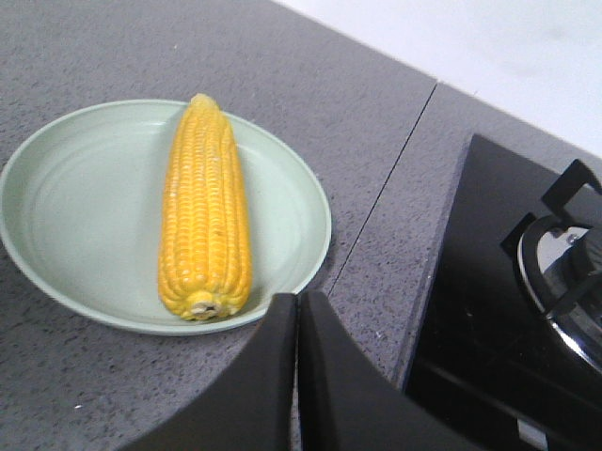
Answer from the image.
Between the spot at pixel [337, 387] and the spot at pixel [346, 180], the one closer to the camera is the spot at pixel [337, 387].
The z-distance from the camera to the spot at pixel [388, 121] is 49.3 centimeters.
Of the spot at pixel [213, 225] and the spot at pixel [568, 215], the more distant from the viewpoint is the spot at pixel [568, 215].
